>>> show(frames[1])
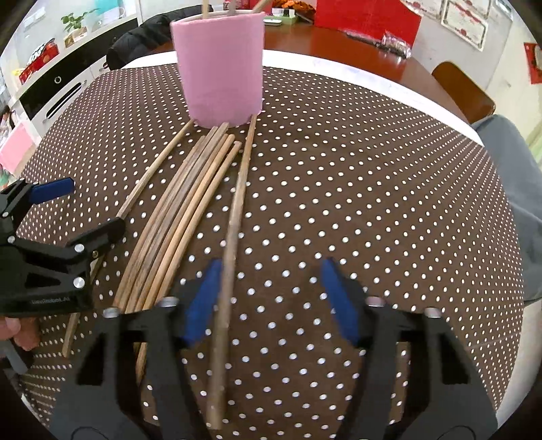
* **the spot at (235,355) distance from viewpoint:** 10 cm
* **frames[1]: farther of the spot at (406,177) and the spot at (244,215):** the spot at (406,177)
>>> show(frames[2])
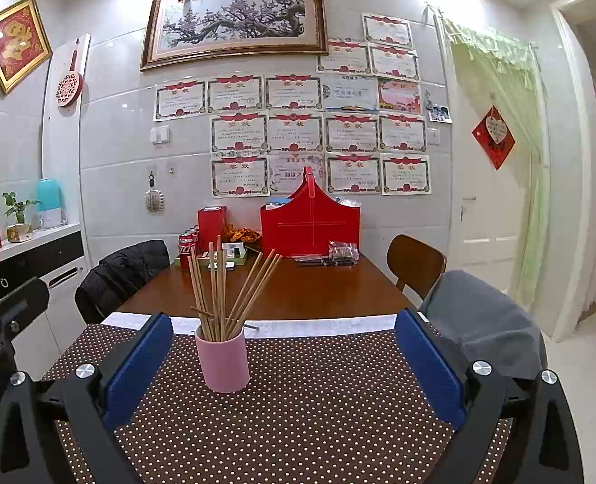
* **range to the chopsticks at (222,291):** 46 cm
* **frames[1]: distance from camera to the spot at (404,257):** 13 cm
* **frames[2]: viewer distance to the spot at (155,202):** 128 cm
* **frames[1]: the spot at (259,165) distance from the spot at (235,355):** 14 cm
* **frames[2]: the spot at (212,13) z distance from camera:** 104 cm
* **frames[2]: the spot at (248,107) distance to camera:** 120 cm
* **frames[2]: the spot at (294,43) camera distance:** 112 cm
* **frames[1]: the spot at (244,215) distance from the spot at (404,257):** 12 cm
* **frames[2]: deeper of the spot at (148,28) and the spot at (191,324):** the spot at (148,28)
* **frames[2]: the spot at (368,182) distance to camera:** 132 cm
